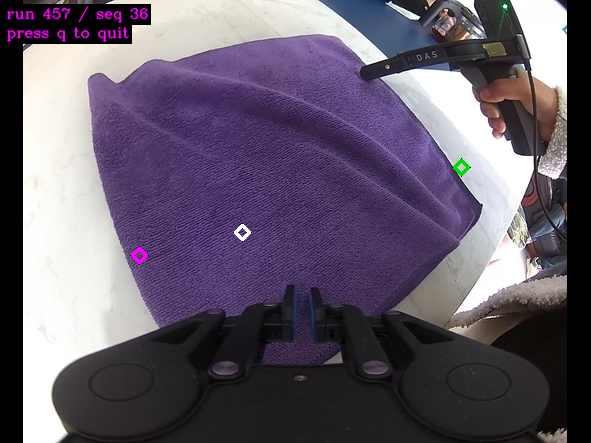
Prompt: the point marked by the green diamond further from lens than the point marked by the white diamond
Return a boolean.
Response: true

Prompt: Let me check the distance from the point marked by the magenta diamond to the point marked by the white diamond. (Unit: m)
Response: About 0.072 m.

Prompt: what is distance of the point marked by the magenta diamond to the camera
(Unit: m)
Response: Estimated at 0.138 m.

